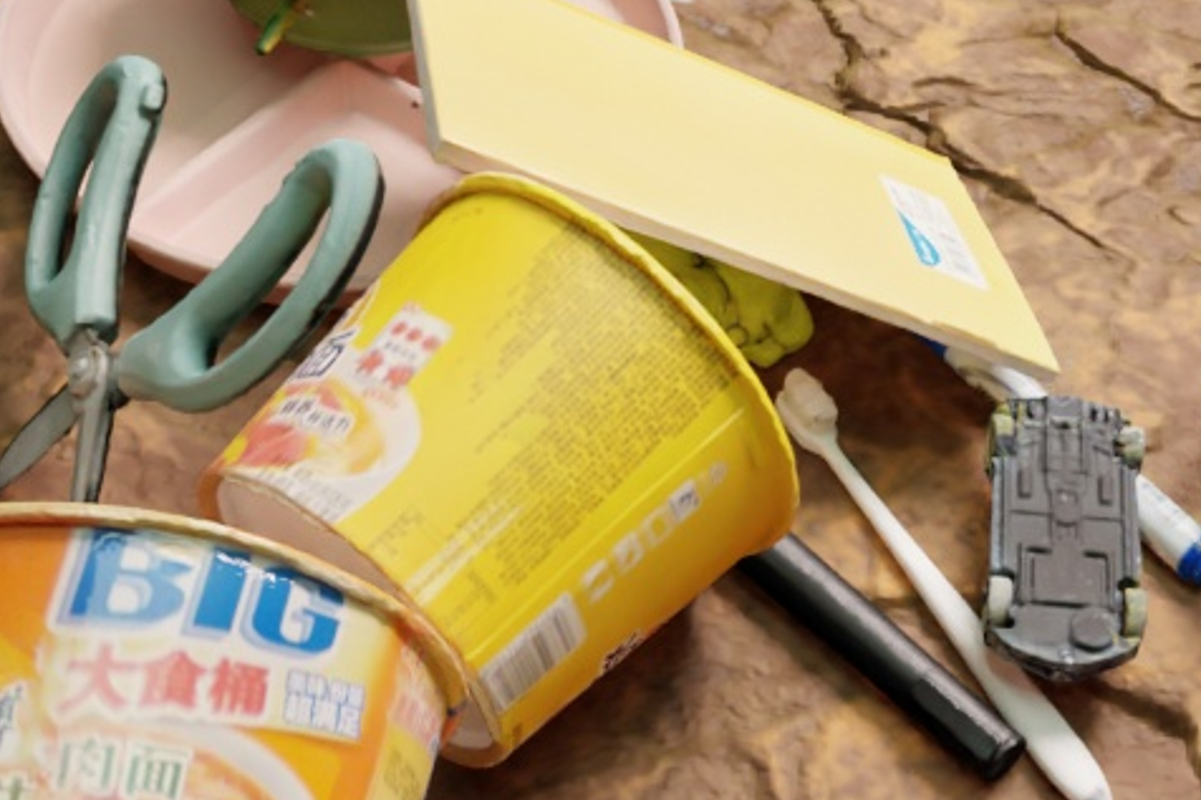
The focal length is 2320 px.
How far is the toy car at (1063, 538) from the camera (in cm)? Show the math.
Edges: (1063, 395), (1063, 680)
Real span parallel to the image plane ≈ 8.7 cm
Apparent span = 680 - 395 = 285 px
Distance from the camera = focal length × real span / apparent span = 2320 × 8.7 / 285 = 70.8 cm
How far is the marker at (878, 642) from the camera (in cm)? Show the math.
Edges: (762, 551), (1012, 765)
Real span parallel to the image plane ≈ 9.8 cm
Apparent span = √((1012 - 762)² + (765 - 551)²) = 329 px
Distance from the camera = focal length × real span / apparent span = 2320 × 9.8 / 329 = 69.1 cm
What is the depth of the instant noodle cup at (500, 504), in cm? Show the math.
Edges: (292, 547), (618, 227)
Real span parallel to the image plane ≈ 12.5 cm
Apparent span = √((618 - 292)² + (547 - 227)²) = 457 px
Distance from the camera = focal length × real span / apparent span = 2320 × 12.5 / 457 = 63.5 cm
